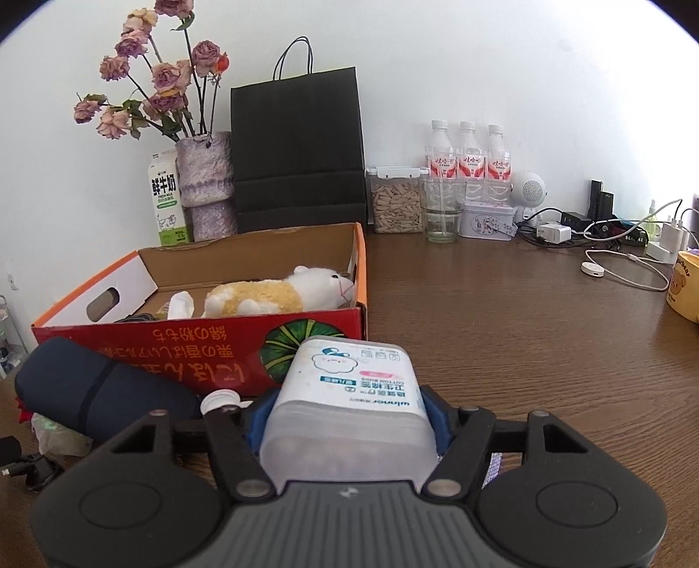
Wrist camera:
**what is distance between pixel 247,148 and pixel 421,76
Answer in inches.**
About 15.4 in apart.

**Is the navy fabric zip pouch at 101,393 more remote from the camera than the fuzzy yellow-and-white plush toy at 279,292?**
No.

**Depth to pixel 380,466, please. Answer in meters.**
0.090 m.

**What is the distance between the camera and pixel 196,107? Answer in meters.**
Somewhere near 0.523 m.

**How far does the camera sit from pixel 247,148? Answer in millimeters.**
About 543 mm from the camera.

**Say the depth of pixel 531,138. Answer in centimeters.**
Somewhere near 56.5 cm.

